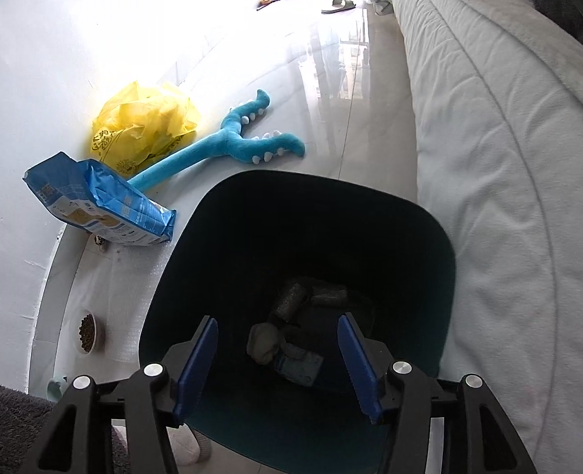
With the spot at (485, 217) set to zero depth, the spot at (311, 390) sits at 243 millimeters.
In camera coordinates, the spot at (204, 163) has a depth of 626 millimeters.
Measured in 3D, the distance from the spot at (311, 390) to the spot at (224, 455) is 230 millimeters.
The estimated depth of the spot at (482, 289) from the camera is 107 millimeters.
